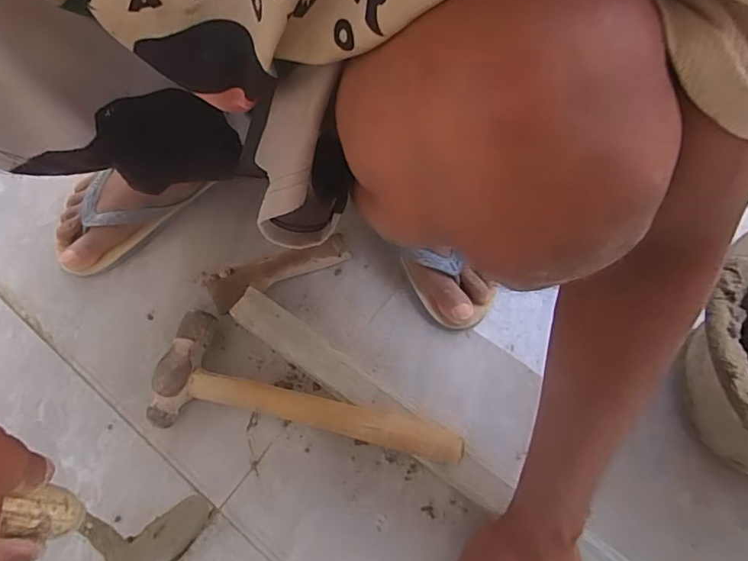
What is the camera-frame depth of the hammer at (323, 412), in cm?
50.5
